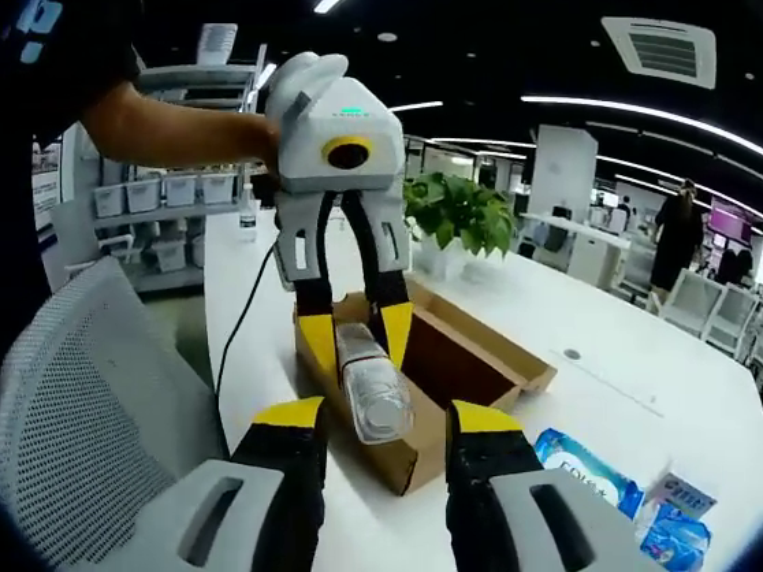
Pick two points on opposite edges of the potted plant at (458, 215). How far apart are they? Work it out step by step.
Actual span ≈ 21.2 cm
Edge pixels: (446, 175), (470, 253)
Span in pixels = √((470 - 446)² + (253 - 175)²) = 82 px
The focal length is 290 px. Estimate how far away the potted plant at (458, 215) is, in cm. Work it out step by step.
Distance = focal length × actual span / span in pixels = 290 × 21.2 / 82 = 75.0 cm
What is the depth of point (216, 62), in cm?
149.3
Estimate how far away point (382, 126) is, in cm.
13.8
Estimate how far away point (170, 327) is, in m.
1.553
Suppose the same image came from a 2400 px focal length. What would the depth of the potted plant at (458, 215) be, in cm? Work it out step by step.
Distance = focal length × actual span / span in pixels = 2400 × 21.2 / 82 = 620.5 cm
